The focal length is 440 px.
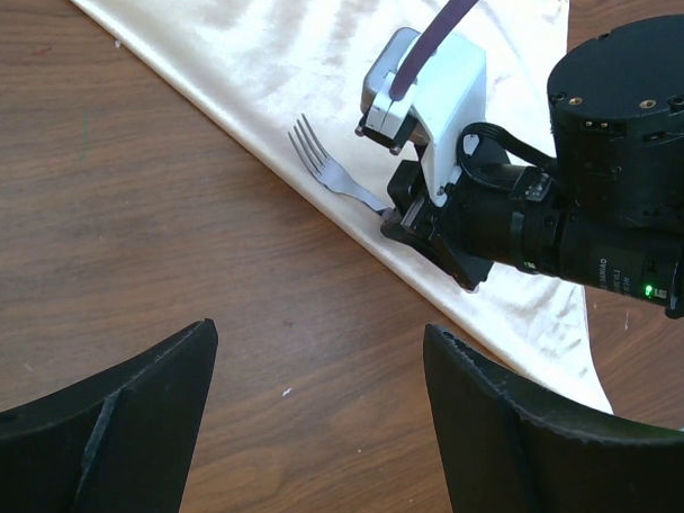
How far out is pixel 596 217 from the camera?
0.18 metres

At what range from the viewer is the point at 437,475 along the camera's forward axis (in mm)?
408

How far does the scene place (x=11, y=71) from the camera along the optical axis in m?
0.26

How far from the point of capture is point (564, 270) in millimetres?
214

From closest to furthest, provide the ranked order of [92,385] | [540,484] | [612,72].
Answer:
[540,484] < [92,385] < [612,72]

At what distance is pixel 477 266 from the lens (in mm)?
270

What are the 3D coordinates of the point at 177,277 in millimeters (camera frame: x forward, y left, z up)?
(307, 116, -15)

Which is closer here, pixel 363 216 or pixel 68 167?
pixel 68 167

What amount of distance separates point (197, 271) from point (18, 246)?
108 millimetres

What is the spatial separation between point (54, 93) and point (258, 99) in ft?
0.42

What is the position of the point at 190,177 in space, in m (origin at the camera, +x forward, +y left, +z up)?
(0.308, 0.106, 0.056)

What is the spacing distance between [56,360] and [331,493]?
0.769ft

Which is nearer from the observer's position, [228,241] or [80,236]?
[80,236]

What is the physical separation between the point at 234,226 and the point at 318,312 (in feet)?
0.31

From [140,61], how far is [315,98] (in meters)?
0.12

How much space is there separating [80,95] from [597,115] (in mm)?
291

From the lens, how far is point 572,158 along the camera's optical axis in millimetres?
165

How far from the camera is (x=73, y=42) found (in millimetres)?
275

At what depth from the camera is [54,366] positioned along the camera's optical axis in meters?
0.28

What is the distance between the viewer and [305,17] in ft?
1.10

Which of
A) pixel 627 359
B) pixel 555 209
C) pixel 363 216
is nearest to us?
pixel 555 209

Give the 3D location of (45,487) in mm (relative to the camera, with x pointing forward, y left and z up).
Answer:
(63, 43, -34)

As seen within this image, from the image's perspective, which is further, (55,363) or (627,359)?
(627,359)
